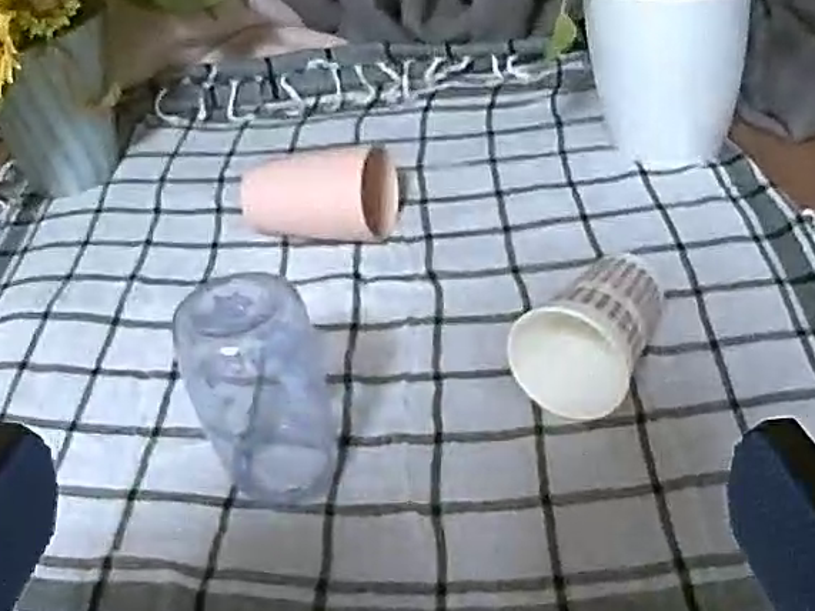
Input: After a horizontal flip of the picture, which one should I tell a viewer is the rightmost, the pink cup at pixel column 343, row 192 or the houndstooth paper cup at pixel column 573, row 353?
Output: The pink cup.
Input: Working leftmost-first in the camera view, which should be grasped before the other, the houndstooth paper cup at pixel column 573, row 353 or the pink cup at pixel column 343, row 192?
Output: The pink cup.
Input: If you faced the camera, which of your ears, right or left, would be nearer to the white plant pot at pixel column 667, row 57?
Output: Left.
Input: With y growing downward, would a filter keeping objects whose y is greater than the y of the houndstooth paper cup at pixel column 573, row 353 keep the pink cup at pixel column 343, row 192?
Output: No.
